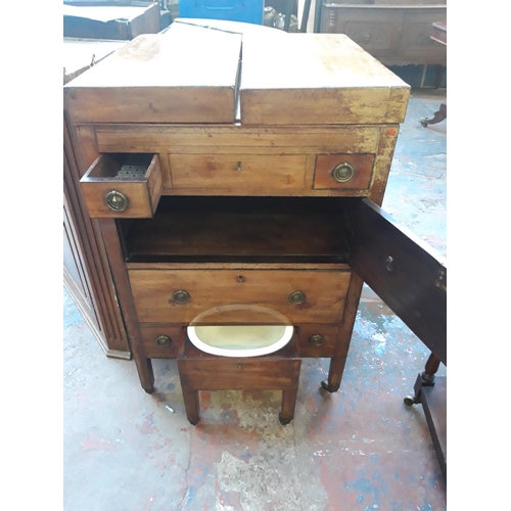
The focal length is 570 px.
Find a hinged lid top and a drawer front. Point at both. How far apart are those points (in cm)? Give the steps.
Hinged lid top: pixel (215, 79), depth: about 116.0 cm
Drawer front: pixel (238, 296), depth: about 139.7 cm
Offset across the image: about 46.3 cm
Depth offset = 139.7 - 116.0 = 23.7 cm
Distance = sqrt(offset across the image^2 + depth offset^2) = sqrt(46.3^2 + 23.7^2) = 52.0 cm
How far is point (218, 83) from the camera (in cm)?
113.6
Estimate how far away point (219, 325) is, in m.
1.45
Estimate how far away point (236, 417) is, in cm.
154.9
